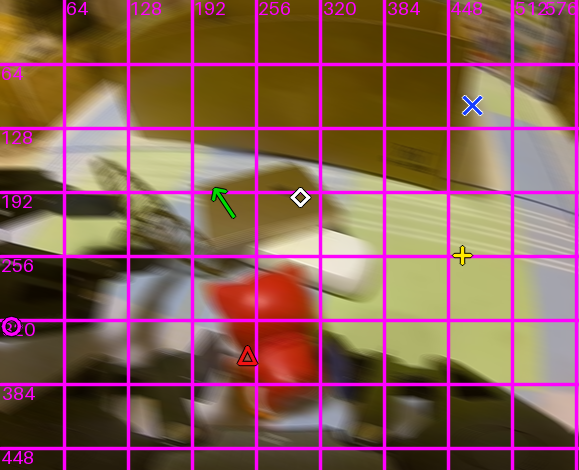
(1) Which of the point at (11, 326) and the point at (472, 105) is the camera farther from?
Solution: The point at (472, 105).
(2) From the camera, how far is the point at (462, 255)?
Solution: 7.9 inches.
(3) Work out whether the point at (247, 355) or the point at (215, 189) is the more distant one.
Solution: The point at (215, 189).
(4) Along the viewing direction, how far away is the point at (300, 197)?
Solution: 8.6 inches.
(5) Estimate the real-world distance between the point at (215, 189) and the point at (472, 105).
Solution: 13.6 inches.
